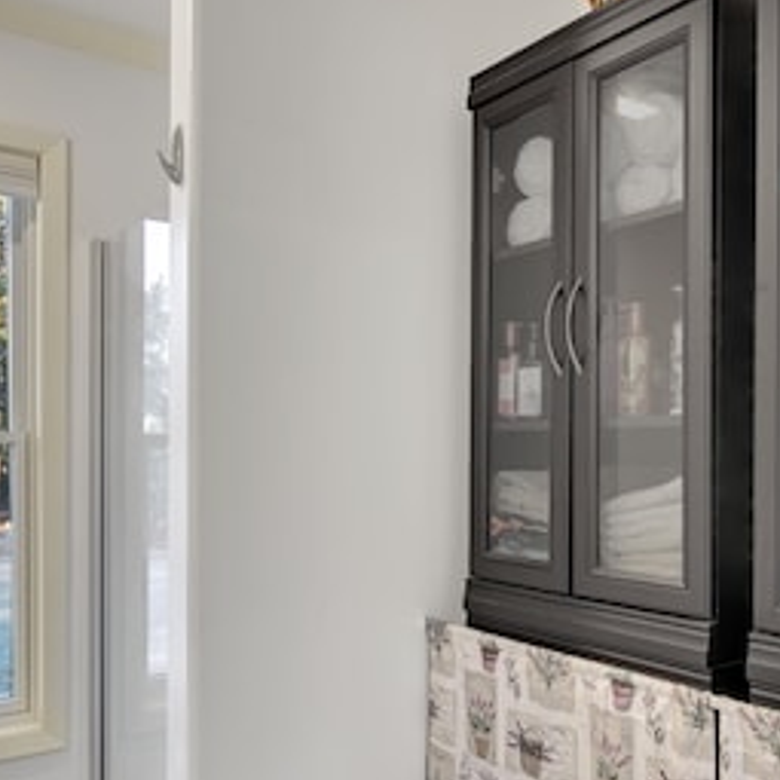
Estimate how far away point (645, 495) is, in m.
1.471
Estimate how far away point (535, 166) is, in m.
1.687
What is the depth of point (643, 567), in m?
1.464
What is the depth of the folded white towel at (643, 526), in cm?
147.4
